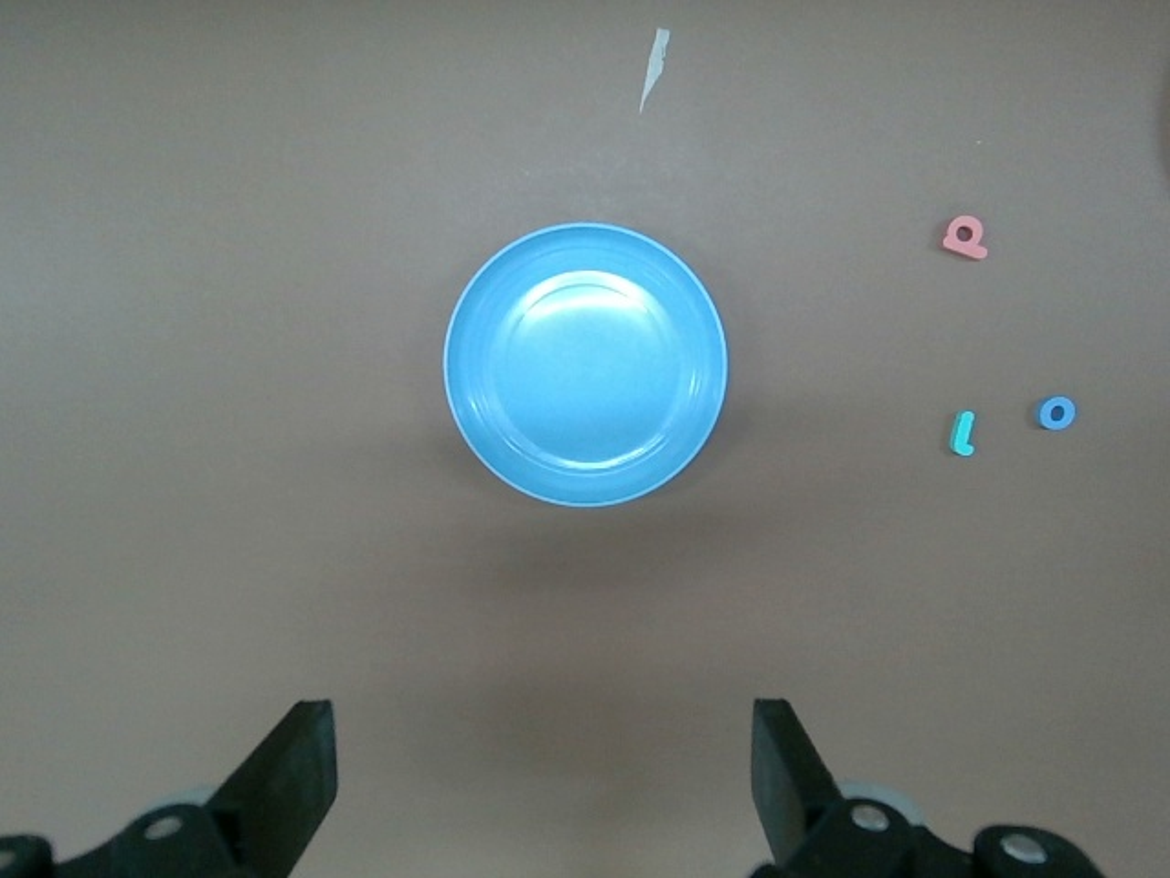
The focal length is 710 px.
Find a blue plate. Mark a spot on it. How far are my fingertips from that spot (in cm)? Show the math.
Where the fingertips would meet: at (546, 715), depth ≈ 16.4 cm
Blue plate: at (585, 364), depth ≈ 51.2 cm
Forward = object depth - fingertip depth = 51.2 - 16.4 = 34.8 cm
Right of the fingertips ≈ 0.7 cm
Down from the fingertips ≈ -12.1 cm
Straight-line distance = √(forward² + right² + down²) = √(34.8² + 0.7² + (-12.1)²) = 36.9 cm
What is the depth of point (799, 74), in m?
0.475
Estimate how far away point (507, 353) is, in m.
0.511
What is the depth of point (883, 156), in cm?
48.4
